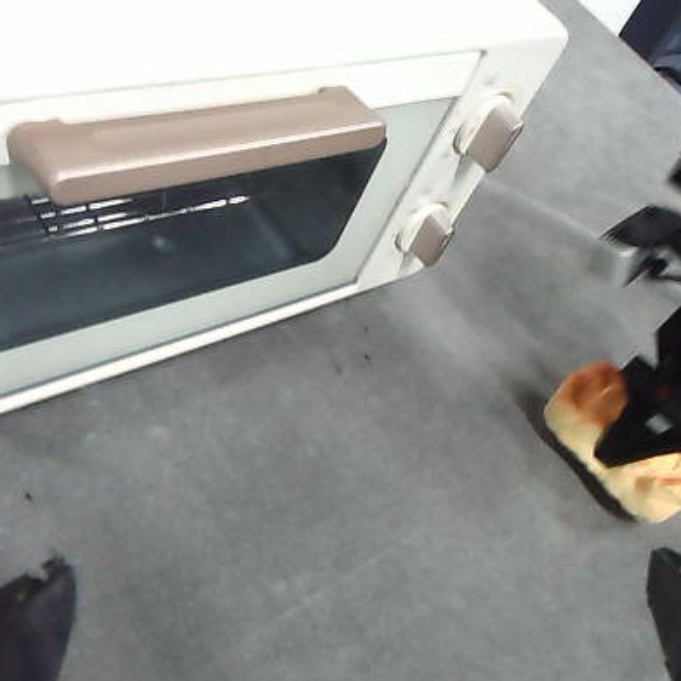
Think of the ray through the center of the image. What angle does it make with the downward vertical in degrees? Roughly 45°.
